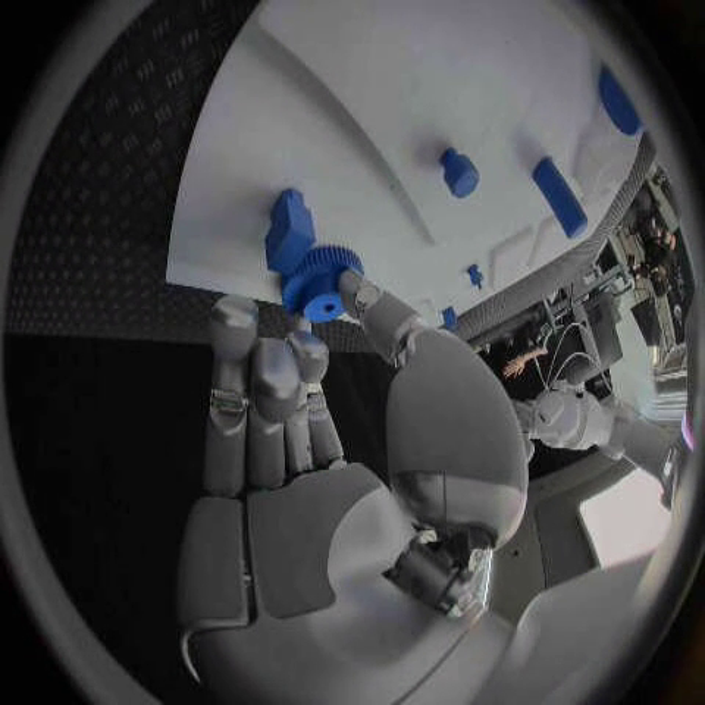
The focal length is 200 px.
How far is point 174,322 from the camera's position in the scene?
12.2 centimetres

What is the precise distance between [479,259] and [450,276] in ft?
0.118

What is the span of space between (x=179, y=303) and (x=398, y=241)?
160 mm

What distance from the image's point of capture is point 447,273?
7.30 inches

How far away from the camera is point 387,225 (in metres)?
0.111

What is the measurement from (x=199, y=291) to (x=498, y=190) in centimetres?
20.3

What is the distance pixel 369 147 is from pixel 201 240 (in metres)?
0.087

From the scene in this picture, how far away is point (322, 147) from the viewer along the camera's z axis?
0.063 metres

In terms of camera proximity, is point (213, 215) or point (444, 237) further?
point (444, 237)

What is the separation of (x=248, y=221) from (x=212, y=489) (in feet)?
0.326

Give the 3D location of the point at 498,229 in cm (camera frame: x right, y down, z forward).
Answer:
(13.5, -8.7, 13.3)

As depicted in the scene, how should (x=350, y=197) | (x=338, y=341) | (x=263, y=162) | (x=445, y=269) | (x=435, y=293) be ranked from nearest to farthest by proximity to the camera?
(x=263, y=162) < (x=350, y=197) < (x=445, y=269) < (x=435, y=293) < (x=338, y=341)

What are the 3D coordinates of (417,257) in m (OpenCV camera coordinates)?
(0.058, -0.061, 0.149)

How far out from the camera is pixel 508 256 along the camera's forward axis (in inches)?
6.47

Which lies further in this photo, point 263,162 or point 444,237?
point 444,237

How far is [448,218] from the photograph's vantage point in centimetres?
10.3

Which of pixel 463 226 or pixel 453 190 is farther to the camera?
pixel 463 226

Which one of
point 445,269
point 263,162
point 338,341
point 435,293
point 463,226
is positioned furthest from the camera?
point 338,341

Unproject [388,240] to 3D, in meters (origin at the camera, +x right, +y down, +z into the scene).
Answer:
(0.028, -0.060, 0.123)

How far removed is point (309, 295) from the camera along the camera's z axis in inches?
4.59

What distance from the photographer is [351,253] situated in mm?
122

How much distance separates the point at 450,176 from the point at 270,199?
77 millimetres

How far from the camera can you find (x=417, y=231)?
12.1 centimetres
